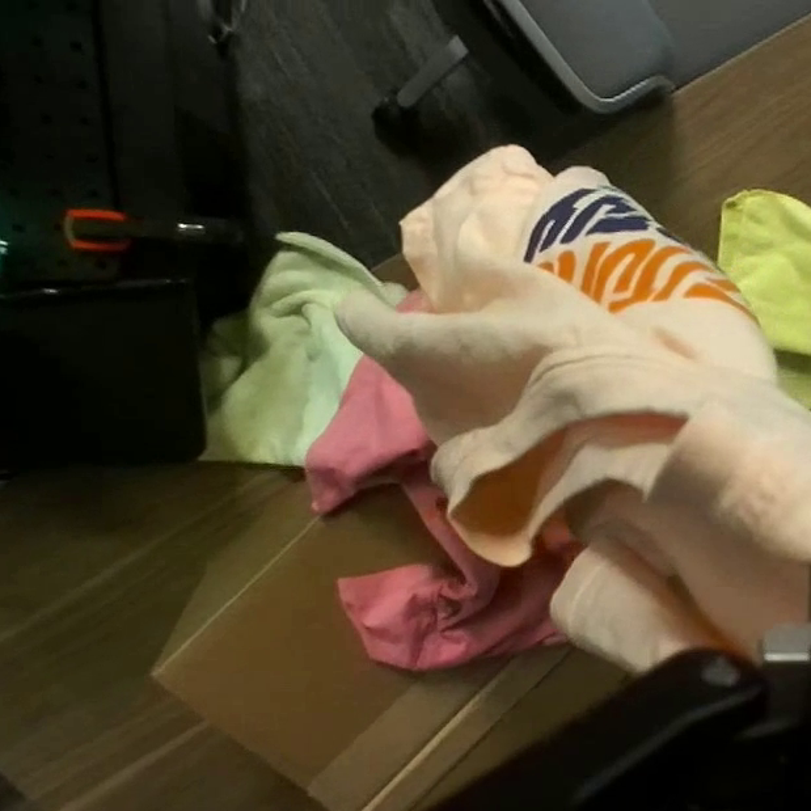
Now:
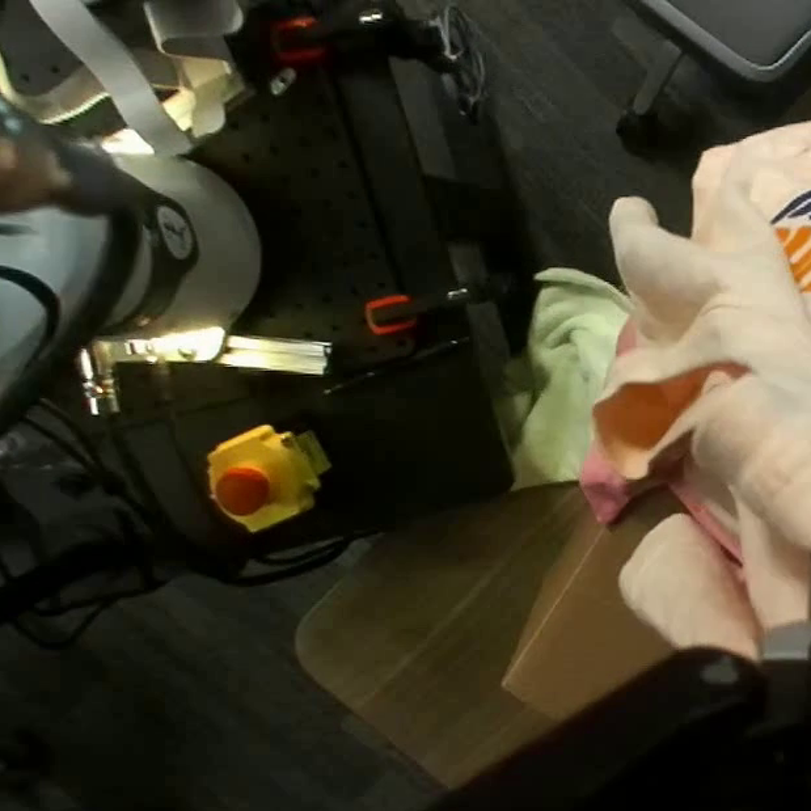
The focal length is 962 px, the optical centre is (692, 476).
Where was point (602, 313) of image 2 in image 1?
[341, 293]
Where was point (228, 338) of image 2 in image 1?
out of view
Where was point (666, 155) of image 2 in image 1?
[419, 155]
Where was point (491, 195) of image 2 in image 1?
[217, 138]
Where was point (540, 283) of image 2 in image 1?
[280, 244]
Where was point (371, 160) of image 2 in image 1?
[115, 53]
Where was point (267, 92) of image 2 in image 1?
out of view
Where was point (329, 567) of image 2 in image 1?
out of view
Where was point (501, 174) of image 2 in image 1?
[229, 119]
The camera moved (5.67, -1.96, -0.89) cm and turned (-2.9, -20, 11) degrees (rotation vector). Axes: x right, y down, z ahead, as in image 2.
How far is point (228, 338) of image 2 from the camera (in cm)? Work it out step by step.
Match in image 1: out of view, so can't triangulate
Depth ≈ 81.1 cm
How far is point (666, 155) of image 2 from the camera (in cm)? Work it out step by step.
Match in image 1: (419, 155)
Lens distortion: small
Without the rotation = (419, 155) rotated by (2.9, 20, -11) degrees = (700, 141)
Parallax in x = 700 - 666 = 34 px
Pixels from centre = 700 - 692 = 8 px
Depth = (focal length · move right - pixels from centre · move ahead) / parallax = (962 · 5.67 - 8 · (-0.89)) / 34 = (5454.54 - (-7.12)) / 34 = 5461.66 / 34 = 160.6 cm
